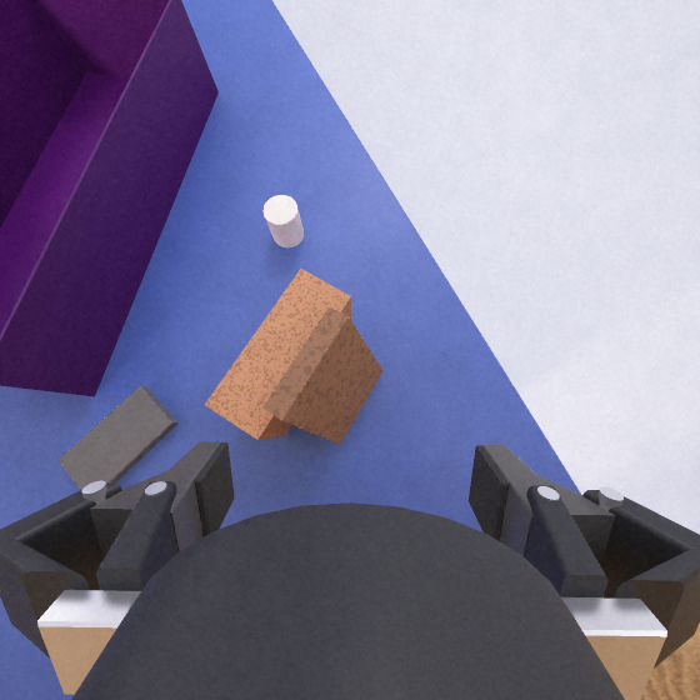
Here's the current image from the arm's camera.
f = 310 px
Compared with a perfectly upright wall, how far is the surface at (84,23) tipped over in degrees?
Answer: 0
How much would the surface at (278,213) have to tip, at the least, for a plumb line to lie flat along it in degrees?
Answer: 90
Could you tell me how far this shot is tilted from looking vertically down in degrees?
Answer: 14
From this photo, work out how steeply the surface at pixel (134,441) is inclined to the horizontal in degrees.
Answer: 0
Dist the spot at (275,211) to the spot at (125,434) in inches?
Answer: 8.4
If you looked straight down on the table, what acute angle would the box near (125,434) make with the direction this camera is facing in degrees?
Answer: 46
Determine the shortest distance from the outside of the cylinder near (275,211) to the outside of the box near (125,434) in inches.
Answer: 6.6
